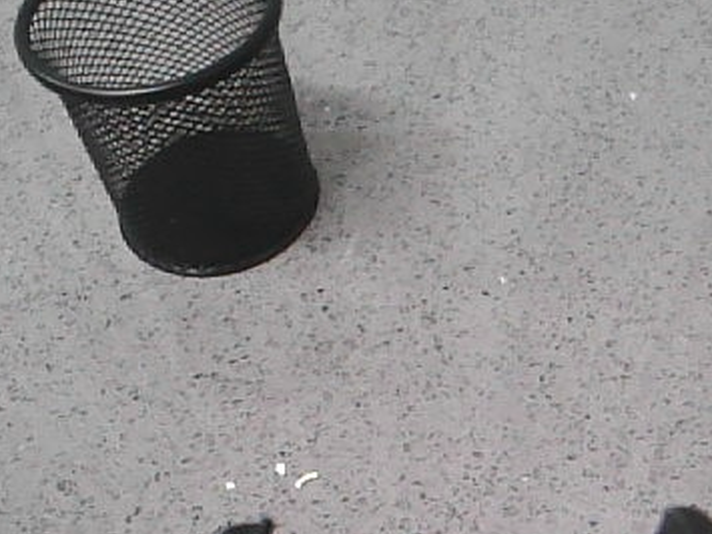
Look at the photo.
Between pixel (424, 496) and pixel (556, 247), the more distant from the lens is pixel (556, 247).
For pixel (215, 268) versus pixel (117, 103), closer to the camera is pixel (117, 103).
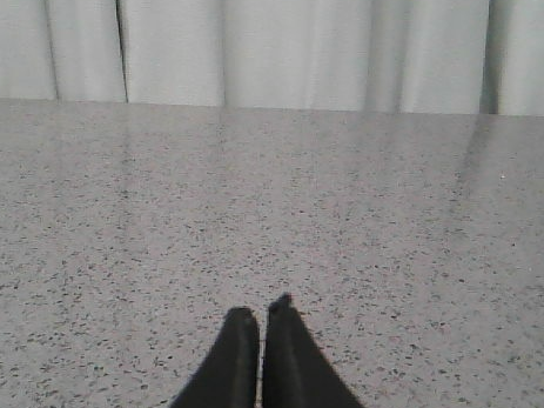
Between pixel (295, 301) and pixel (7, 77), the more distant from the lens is pixel (7, 77).
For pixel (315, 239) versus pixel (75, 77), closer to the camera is pixel (315, 239).
